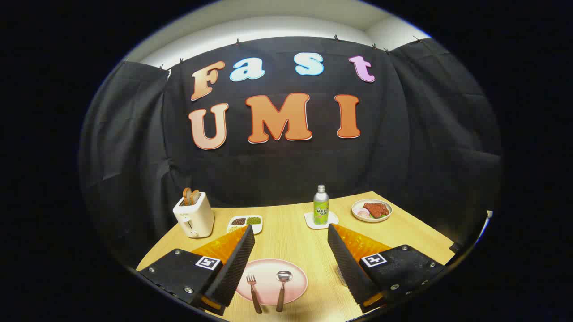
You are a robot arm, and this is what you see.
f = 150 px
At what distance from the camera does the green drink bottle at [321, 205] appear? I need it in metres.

Roughly 0.519 m.

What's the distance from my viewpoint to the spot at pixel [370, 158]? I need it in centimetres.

Roughly 84.9 cm.

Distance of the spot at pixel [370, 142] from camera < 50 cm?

No.

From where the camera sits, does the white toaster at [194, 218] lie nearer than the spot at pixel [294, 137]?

Yes.

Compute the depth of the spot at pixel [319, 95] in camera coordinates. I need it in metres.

Roughly 0.767 m.

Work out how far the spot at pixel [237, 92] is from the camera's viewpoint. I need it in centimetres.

Roughly 74.7 cm.

